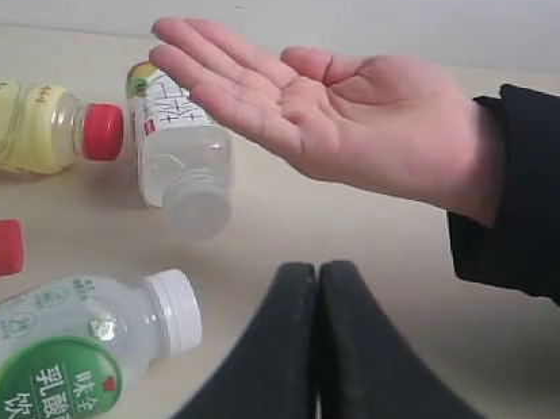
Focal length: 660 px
<question>Check whether the bottle at pixel [42, 361] sits less than 300 millimeters away from the jaw tips.</question>
<answer>yes</answer>
